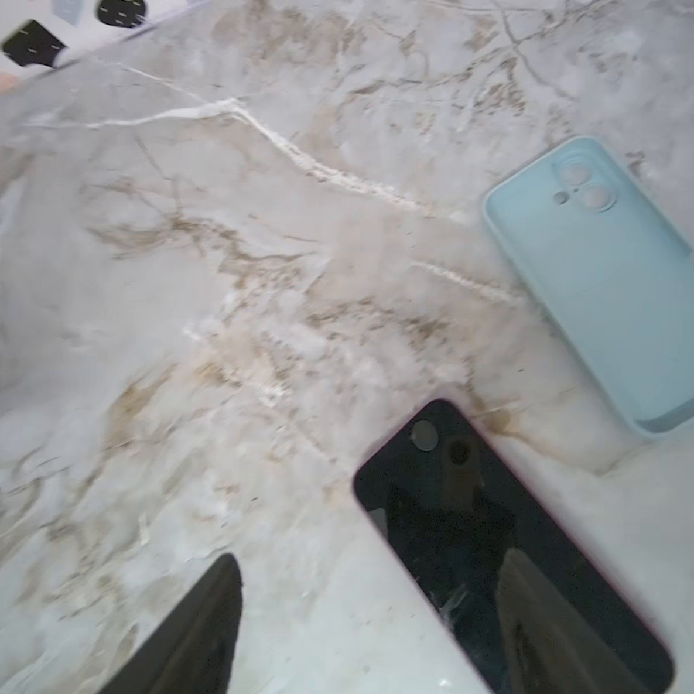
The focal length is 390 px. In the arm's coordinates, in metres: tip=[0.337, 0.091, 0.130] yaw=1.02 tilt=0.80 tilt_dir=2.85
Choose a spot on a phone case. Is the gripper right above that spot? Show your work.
Phone case: at (666, 338)
Going straight down, the gripper lands at: (423, 525)
Gap right in the image ~ 0.126 m
Gap up in the image ~ 0.083 m
Image right, in the arm's axes = (cos(yaw), sin(yaw)) = (cos(1.02), sin(1.02)) = (0.523, 0.852)
Image up, in the arm's axes = (-sin(yaw), cos(yaw)) = (-0.852, 0.523)
Move = gap right * image right + gap up * image up = 0.126 * (0.523, 0.852) + 0.083 * (-0.852, 0.523) = (-0.005, 0.151) m
Target = tip + move = (0.337, 0.091) + (-0.005, 0.151) = (0.332, 0.242) m
Length of the move = sqrt((-0.005)**2 + 0.151**2) = 0.151 m
Lined up (within 0.02 m)? 0.151 >= 0.02, so no
